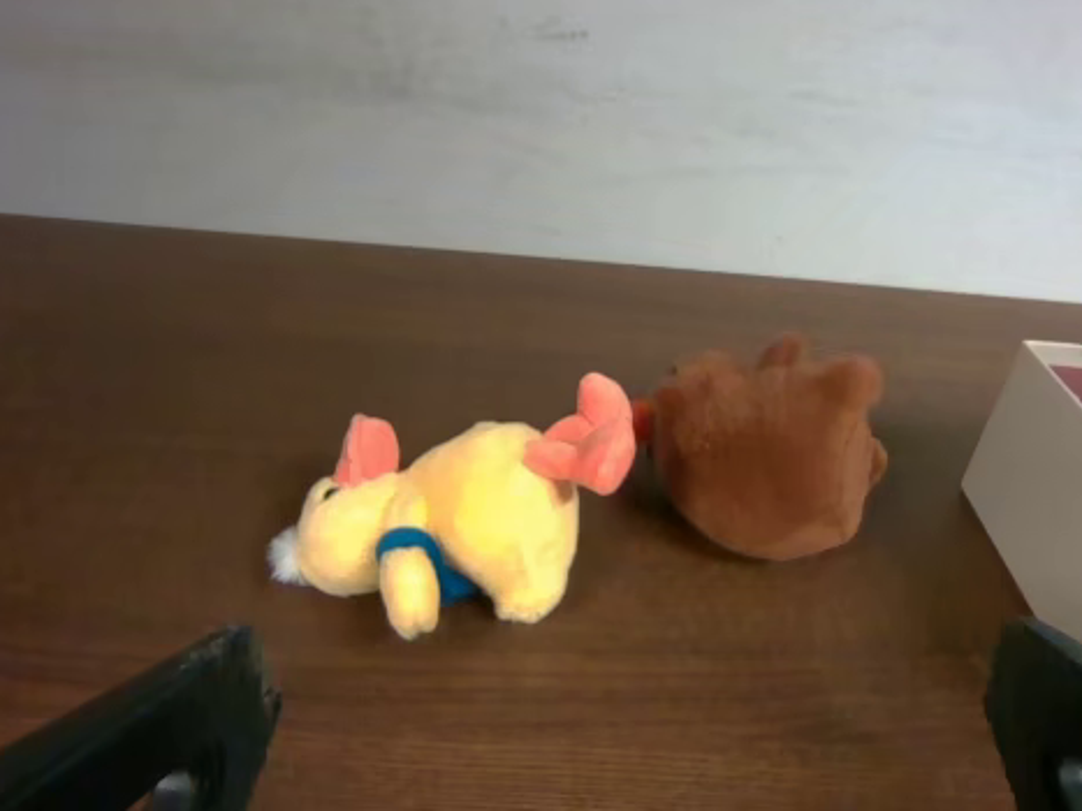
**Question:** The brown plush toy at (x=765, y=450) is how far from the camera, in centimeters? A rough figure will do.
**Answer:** 33 cm

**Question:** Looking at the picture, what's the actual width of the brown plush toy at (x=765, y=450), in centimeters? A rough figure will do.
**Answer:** 10 cm

